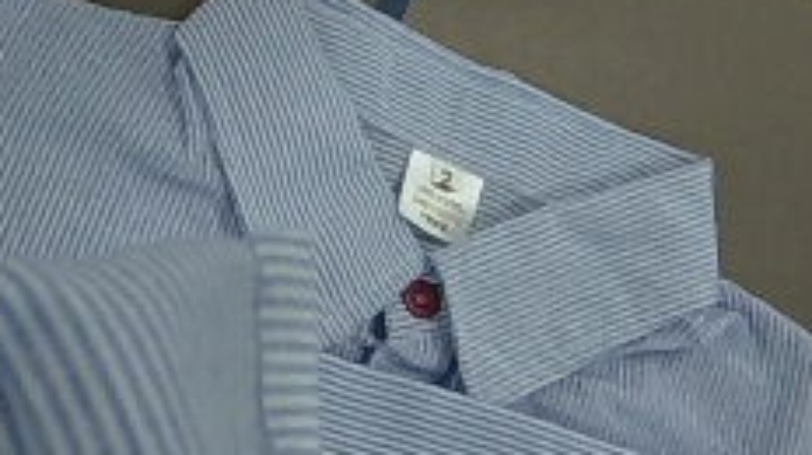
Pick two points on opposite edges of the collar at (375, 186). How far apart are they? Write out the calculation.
Real size ≈ 16.4 cm
Opposite edges: (203, 104), (664, 324)
Apparent size = √((664 - 203)² + (324 - 104)²) = 511 px
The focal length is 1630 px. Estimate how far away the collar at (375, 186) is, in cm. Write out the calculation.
Distance = focal length · real size / apparent size = 1630 · 16.4 / 511 = 52.3 cm
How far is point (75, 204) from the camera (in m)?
0.47
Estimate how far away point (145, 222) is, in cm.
47.7
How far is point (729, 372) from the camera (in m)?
0.53
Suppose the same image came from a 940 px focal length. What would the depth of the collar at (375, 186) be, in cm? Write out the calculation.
Distance = focal length · real size / apparent size = 940 · 16.4 / 511 = 30.2 cm
